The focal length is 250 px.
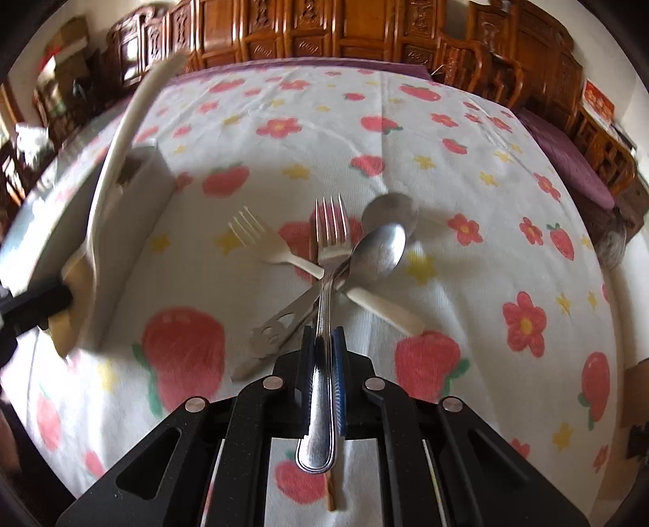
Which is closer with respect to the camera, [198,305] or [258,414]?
[258,414]

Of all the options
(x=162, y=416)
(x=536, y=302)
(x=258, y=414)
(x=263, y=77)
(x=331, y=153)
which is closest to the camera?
(x=258, y=414)

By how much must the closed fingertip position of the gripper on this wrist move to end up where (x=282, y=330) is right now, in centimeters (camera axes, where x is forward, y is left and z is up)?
(2.0, 2.6, 0.2)

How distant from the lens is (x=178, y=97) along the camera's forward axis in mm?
382

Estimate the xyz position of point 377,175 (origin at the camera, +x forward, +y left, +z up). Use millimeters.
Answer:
(221, -51, 93)

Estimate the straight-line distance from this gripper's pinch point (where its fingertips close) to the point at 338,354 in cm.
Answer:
3.2

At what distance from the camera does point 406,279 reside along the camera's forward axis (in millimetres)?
170

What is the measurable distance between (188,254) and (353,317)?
0.14 metres

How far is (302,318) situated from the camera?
15.2 cm

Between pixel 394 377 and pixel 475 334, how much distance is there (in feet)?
0.22

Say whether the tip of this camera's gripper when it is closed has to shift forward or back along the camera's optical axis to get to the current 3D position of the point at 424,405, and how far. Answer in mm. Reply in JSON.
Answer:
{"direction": "back", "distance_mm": 57}

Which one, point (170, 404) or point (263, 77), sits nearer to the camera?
point (170, 404)

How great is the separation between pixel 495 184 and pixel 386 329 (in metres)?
0.22

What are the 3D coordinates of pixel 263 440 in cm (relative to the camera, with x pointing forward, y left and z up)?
(5.5, 1.6, -4.5)

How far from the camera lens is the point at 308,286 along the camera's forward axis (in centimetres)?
16.8

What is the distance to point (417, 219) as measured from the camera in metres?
0.18

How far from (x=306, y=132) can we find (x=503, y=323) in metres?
0.28

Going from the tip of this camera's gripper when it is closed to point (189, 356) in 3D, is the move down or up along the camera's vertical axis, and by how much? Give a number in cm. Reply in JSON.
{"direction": "down", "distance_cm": 2.0}

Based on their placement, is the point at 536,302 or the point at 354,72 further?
the point at 354,72

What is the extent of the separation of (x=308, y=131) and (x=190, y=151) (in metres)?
0.15

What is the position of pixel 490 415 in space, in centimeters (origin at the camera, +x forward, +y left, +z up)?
(12.1, -11.4, -9.7)

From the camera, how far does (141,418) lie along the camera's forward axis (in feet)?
0.40

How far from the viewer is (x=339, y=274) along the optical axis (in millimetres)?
164

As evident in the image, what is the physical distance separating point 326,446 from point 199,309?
0.405 ft

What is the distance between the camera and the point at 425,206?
0.20m

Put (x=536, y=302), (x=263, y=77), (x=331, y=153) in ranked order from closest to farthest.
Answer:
(x=536, y=302) < (x=331, y=153) < (x=263, y=77)

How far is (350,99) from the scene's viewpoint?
1.014 ft
